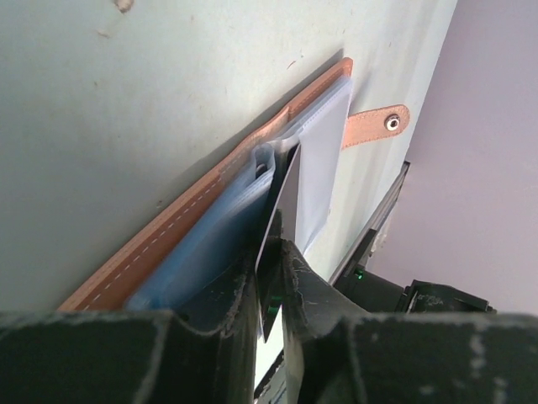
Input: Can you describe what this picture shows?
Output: A black gripper holds a dark, thin card at the clear plastic sleeves of an open tan leather card holder lying on a pale, worn surface.
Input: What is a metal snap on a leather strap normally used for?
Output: It fastens the strap so that the item stays closed.
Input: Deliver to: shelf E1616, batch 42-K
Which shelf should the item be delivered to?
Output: Shelf E1616
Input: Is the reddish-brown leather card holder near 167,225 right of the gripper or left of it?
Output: left
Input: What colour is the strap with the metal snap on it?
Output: Light brown or tan
